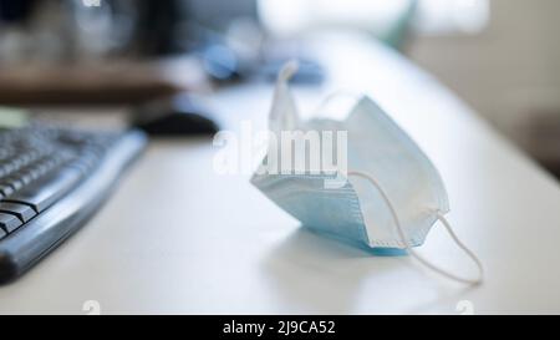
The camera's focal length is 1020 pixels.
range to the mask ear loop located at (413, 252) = 69.4 cm.
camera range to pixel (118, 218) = 80.2 cm.
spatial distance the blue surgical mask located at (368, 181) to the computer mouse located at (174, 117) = 46.3 cm.
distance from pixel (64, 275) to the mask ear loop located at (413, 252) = 23.7 cm.
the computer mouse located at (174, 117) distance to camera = 113.4 cm.
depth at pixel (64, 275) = 68.2 cm.
